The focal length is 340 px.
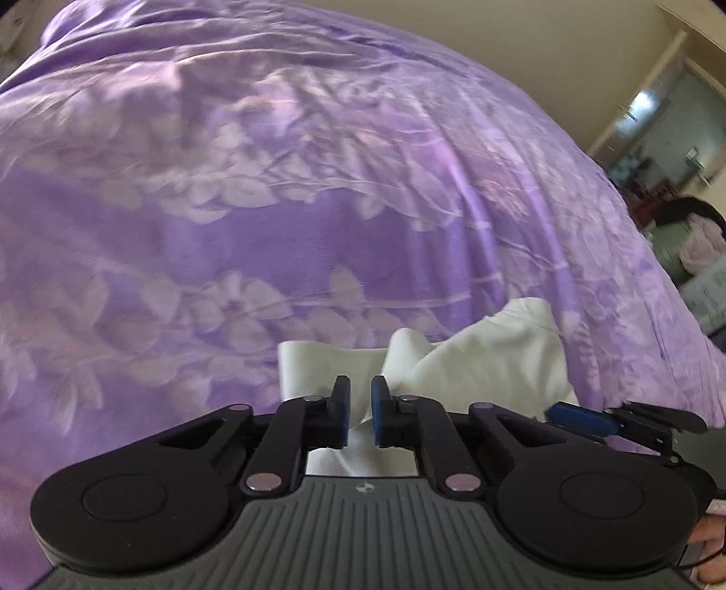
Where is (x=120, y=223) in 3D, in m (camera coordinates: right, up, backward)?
(-0.158, 0.051, -0.174)

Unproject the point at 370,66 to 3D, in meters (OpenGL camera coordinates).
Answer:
(0.012, 0.456, -0.540)

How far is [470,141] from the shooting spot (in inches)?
18.22

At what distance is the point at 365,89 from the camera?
0.42 meters

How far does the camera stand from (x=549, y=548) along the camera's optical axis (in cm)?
3.8

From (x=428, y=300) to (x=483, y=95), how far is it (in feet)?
2.44

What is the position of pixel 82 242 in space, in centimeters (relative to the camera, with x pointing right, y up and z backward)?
(-17.6, 3.8, -15.4)

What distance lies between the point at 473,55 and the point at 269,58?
1785 millimetres

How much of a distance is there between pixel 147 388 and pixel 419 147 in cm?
37.9

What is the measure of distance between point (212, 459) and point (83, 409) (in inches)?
4.64

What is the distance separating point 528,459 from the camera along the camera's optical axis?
63mm

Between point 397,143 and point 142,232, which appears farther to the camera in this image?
point 397,143

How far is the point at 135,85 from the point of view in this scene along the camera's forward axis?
0.21 metres

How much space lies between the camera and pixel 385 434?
9.9 cm

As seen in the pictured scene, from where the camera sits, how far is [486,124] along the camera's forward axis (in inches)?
21.77

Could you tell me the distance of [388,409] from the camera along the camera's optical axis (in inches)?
4.16

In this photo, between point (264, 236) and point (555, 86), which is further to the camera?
point (555, 86)

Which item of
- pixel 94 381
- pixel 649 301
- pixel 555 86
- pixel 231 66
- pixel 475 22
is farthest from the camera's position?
pixel 555 86

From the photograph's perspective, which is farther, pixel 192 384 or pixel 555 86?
pixel 555 86

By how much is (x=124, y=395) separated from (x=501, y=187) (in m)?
0.46

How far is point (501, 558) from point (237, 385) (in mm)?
153

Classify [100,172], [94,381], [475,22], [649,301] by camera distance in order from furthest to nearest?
[475,22]
[649,301]
[100,172]
[94,381]

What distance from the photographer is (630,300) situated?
44.0 cm
